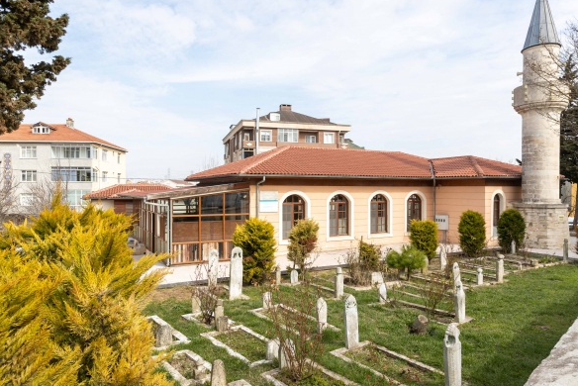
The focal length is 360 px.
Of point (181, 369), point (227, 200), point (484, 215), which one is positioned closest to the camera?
point (181, 369)

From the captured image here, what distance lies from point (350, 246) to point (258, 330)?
11060 millimetres

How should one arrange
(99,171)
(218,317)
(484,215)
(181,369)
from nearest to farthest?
(181,369)
(218,317)
(484,215)
(99,171)

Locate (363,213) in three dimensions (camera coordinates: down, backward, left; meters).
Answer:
(1.02, -18.38, -3.73)

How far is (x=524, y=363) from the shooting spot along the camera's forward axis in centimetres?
584

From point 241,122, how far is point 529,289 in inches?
1443

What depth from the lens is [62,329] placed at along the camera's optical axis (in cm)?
220

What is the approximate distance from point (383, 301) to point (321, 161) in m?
10.5

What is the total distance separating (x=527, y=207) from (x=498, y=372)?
50.7ft

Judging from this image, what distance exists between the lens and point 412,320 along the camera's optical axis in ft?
25.5

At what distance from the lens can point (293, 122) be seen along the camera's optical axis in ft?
149

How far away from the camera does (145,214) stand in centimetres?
1815

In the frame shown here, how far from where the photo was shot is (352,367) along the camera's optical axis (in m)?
5.66

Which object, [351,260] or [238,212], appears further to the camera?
[238,212]

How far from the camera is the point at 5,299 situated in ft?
5.46

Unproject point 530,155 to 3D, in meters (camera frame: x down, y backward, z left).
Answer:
(-1.82, -18.10, -11.81)

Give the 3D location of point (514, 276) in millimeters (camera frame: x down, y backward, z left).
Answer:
(2758, -12212, -7418)

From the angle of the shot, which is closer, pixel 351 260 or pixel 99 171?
pixel 351 260

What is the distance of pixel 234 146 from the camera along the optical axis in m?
48.3

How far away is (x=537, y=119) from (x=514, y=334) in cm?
1440

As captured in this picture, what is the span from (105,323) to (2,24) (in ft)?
34.0

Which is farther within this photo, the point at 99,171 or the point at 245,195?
the point at 99,171

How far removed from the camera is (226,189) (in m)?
14.8
